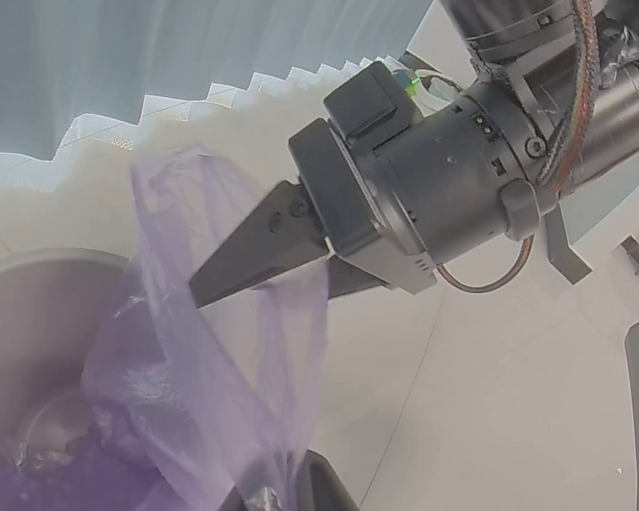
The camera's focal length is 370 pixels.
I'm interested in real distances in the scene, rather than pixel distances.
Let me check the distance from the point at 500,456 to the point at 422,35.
Around 2.002m.

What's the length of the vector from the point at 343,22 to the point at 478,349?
1.116m

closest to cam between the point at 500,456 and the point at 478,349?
The point at 500,456 is closest.

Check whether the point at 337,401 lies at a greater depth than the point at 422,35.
No

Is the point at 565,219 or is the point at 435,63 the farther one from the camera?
The more distant is the point at 435,63.

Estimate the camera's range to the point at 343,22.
Looks like 1.157m.

